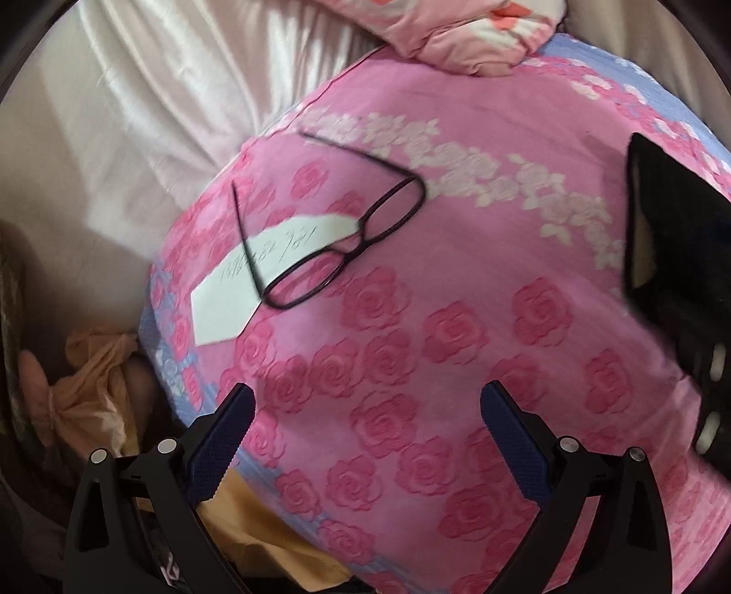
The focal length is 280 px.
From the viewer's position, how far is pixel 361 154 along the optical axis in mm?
210

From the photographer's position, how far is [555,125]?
169mm

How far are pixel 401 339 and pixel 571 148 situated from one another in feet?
0.685

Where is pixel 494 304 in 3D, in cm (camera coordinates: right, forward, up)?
(6.9, 14.3, 0.0)

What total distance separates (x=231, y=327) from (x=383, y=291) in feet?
0.360

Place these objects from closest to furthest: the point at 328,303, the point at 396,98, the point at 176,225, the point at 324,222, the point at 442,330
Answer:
1. the point at 442,330
2. the point at 328,303
3. the point at 324,222
4. the point at 396,98
5. the point at 176,225

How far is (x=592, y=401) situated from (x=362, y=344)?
0.442 ft

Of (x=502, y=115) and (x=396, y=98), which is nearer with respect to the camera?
(x=502, y=115)

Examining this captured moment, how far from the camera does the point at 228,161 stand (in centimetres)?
27.9

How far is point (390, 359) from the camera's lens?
149 millimetres

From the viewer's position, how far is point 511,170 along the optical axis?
166mm

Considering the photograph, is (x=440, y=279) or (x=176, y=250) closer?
(x=440, y=279)

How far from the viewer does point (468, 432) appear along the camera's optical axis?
125 mm

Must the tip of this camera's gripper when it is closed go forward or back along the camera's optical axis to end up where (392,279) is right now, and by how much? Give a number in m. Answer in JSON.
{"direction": "forward", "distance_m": 0.034}

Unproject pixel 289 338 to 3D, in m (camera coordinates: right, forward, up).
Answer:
(-0.047, 0.169, -0.020)

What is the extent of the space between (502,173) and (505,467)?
0.608 ft

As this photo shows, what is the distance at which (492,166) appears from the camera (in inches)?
6.76

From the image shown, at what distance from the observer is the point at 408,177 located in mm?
188

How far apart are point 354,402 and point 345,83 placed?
0.357 m

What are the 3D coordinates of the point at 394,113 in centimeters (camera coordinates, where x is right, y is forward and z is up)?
(2.7, 22.2, 18.2)

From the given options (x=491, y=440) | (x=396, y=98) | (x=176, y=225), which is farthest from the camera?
(x=176, y=225)

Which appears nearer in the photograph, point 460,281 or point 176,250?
point 460,281

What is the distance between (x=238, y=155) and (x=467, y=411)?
0.343 m

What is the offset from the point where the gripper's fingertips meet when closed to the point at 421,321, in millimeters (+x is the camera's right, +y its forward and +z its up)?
(30, 21, 26)

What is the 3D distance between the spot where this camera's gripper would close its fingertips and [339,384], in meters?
0.027

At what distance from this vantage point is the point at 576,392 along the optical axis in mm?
113

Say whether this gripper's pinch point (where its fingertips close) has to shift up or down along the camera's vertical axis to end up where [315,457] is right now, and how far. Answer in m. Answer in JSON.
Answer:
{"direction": "down", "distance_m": 0.050}
